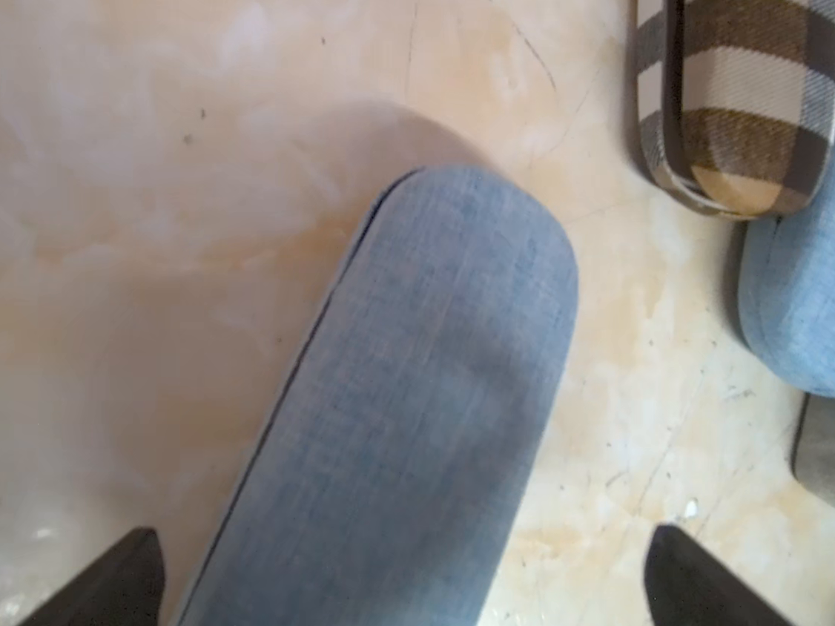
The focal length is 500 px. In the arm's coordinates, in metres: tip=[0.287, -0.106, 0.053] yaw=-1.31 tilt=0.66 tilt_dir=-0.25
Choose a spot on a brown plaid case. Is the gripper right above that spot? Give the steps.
Brown plaid case: pixel (737, 55)
Where the gripper would land: (386, 536)
Offset right in the picture ≈ 0.103 m
Offset up in the picture ≈ 0.111 m
Picture right, in the arm's axes = (cos(yaw), sin(yaw)) = (cos(-1.31), sin(-1.31)) = (0.258, -0.966)
Picture up, in the arm's axes = (-sin(yaw), cos(yaw)) = (0.966, 0.258)
Move = offset right * picture right + offset up * picture up = 0.103 * (0.258, -0.966) + 0.111 * (0.966, 0.258) = (0.134, -0.071) m
Goal = tip + move = (0.287, -0.106) + (0.134, -0.071) = (0.421, -0.177) m
Length of the move = sqrt(0.134^2 + (-0.071)^2) = 0.152 m
Lined up (within 0.02 m)? 0.152 >= 0.02, so no
